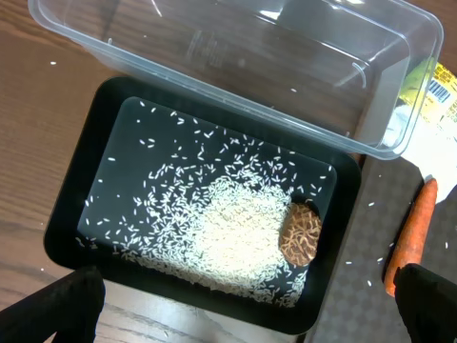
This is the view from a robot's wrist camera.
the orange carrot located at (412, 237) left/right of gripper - Right.
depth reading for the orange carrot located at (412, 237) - 333mm.
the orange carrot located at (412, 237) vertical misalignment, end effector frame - Down by 138mm.
